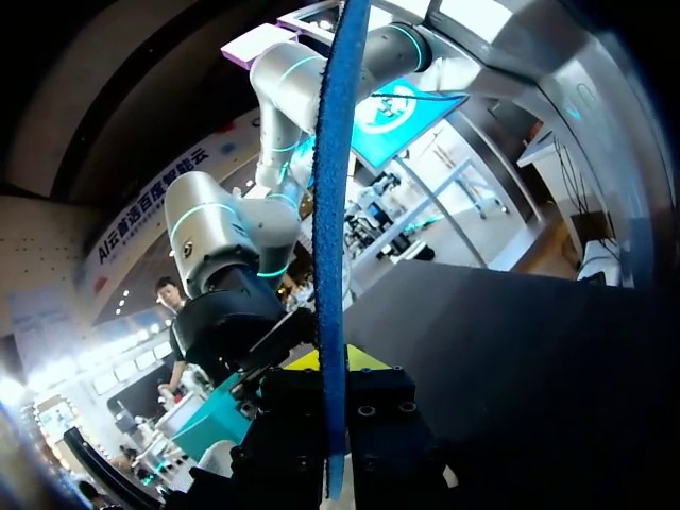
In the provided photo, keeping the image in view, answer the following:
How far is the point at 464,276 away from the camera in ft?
1.351

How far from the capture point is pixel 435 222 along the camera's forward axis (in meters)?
4.191

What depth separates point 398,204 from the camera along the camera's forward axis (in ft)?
14.373

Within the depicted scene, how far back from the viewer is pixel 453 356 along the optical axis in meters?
0.260

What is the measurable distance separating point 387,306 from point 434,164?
3677 millimetres

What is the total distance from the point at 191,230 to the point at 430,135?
3.747 m

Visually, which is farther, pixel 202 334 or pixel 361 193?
pixel 361 193

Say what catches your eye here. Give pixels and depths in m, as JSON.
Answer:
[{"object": "insole", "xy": [332, 211], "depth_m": 0.053}]

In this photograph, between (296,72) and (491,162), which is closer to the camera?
(296,72)

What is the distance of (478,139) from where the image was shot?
51.89 inches

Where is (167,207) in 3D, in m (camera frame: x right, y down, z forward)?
(-0.238, -0.073, 0.241)

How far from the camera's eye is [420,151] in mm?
3515

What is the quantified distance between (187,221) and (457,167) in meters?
2.505

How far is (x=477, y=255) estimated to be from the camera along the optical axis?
54.80 inches

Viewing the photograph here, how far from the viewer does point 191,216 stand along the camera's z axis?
8.61 inches

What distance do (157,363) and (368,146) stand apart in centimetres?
650.0

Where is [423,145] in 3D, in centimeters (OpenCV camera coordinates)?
(146.8, -198.7, 332.0)
